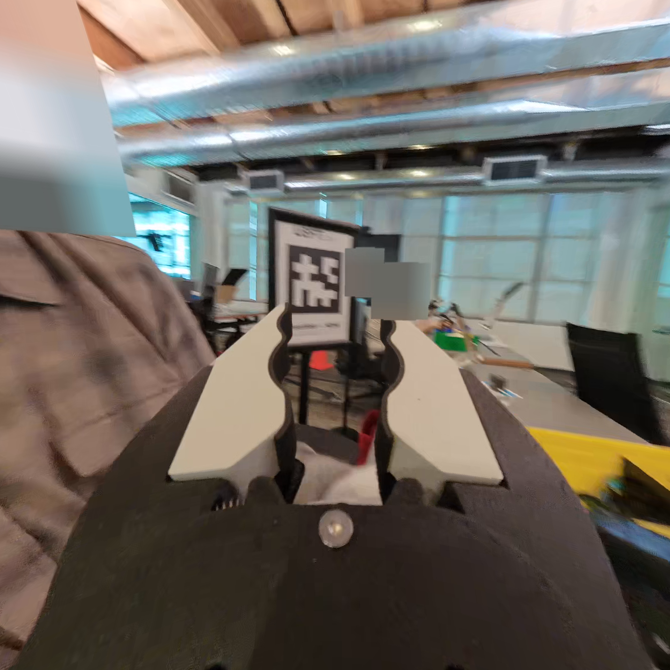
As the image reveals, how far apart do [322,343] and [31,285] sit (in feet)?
1.73

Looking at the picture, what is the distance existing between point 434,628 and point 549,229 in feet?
19.26

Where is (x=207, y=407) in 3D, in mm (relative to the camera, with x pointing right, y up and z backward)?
(-35, -20, -77)

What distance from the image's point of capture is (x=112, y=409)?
234 mm

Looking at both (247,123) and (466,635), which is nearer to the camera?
(466,635)

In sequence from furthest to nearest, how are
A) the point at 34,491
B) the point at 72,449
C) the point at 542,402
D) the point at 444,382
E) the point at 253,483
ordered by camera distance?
the point at 542,402 > the point at 72,449 > the point at 34,491 > the point at 444,382 > the point at 253,483

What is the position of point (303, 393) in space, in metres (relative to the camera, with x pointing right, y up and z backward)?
(-0.081, -0.150, -0.722)

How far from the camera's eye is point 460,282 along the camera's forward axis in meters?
4.96

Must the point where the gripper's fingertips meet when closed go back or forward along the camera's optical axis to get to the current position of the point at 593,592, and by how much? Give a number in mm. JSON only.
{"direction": "back", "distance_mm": 107}

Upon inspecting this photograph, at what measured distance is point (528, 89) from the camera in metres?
2.52

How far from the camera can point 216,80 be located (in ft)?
8.17

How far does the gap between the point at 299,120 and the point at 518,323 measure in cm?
440.6

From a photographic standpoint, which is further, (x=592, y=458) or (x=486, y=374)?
(x=486, y=374)

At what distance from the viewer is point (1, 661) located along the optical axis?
155 millimetres

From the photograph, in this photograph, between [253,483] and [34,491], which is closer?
[253,483]

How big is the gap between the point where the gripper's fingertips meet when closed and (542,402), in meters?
1.30

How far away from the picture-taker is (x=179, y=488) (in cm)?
5.9

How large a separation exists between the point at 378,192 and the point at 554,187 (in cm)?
271.6

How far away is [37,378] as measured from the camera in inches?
7.89

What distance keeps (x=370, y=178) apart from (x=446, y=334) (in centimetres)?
338.7

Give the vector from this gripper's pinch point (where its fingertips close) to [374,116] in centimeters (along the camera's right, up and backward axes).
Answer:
(40.2, 222.2, -272.8)

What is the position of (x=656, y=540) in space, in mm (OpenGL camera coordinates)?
(235, -150, -206)

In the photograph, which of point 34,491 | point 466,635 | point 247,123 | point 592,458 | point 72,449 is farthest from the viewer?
point 247,123

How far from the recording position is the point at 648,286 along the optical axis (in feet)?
12.88

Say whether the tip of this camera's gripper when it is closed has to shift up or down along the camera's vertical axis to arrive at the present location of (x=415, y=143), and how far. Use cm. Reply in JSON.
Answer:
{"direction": "up", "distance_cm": 206.3}

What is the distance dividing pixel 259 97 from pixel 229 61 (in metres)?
0.32

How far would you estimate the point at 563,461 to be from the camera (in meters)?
0.48
